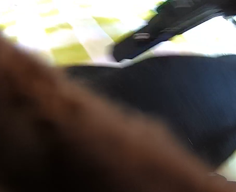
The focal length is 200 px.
Q1. depth of the spot at (123, 9)
A1. 442 mm

Q2. Is the distance from the camera to the spot at (120, 51) greater than the distance to the spot at (78, 18)?
A2. No

Q3. What's the camera's distance to the spot at (26, 16)?
A3. 414 mm

